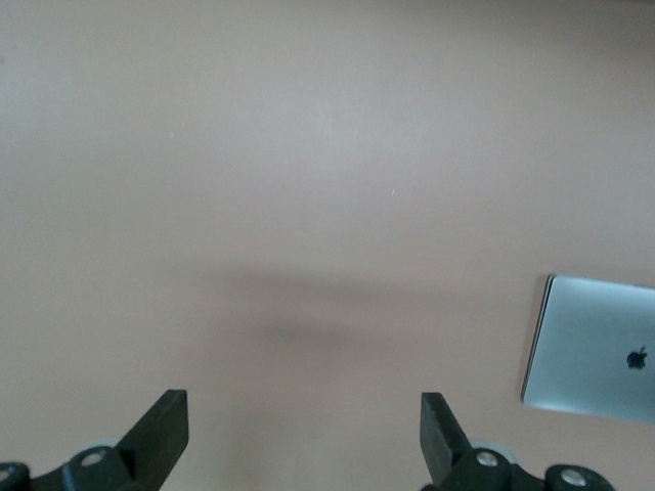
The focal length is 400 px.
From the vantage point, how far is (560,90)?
541 mm

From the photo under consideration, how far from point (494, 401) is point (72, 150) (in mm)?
730

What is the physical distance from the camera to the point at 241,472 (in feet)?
2.079

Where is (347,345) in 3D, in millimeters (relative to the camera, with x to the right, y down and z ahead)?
(25, 144, 601)

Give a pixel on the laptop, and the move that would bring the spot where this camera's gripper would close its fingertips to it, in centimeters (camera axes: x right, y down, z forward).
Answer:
(599, 353), offset (42.0, 9.5, 43.5)

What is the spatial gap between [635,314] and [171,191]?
0.708 metres

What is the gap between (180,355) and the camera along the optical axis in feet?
1.980

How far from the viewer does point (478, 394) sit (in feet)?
2.011

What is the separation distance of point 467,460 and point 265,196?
0.497 m

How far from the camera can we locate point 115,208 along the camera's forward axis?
57.0 cm

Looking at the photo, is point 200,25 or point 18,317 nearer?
point 200,25

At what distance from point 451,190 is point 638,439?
0.495 meters

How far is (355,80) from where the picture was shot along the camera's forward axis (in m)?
0.541

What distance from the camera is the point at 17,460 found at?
0.626m

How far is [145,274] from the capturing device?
58.4 centimetres

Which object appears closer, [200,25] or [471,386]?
[200,25]

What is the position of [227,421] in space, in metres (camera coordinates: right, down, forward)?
(-0.162, 0.270, 0.620)
